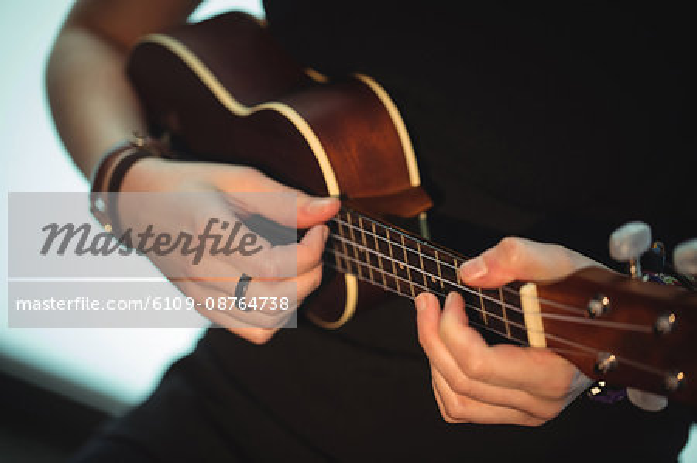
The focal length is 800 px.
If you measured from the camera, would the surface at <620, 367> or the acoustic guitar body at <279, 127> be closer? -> the surface at <620, 367>
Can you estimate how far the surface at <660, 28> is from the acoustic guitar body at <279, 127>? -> around 25.5 cm
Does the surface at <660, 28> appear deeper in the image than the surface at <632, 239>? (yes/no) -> yes
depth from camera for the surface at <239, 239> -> around 52.2 cm
